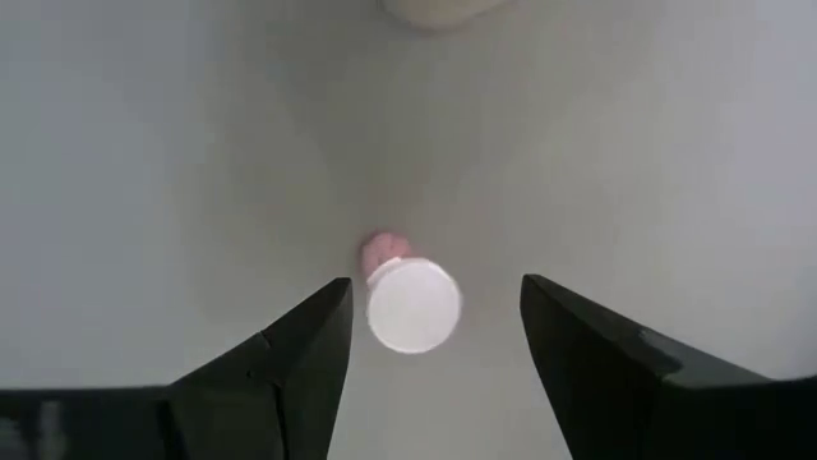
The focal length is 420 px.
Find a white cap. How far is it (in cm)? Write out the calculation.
Pixel: (414, 304)
Opposite edges: (367, 305), (462, 305)
Size in pixels = 462 - 367 = 95 px
Real size ≈ 2.7 cm
Depth = focal length × real size / size in pixels = 420 × 2.7 / 95 = 11.9 cm
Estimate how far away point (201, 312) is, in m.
0.168
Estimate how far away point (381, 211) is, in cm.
17.2
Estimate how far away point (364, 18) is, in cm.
16.1
